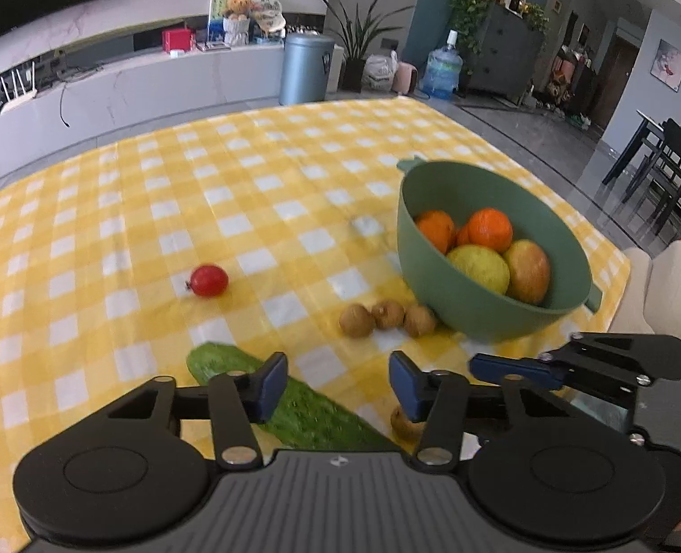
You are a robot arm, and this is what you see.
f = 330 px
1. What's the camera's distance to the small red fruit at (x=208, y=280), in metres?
Around 0.243m
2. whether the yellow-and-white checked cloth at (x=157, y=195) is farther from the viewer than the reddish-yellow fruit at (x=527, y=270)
Yes
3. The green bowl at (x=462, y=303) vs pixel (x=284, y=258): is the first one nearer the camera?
Yes
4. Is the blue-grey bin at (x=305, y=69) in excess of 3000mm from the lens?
No
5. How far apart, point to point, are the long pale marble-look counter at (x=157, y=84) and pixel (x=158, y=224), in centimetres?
Around 140.9cm
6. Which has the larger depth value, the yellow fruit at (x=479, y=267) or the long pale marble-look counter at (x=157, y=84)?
The long pale marble-look counter
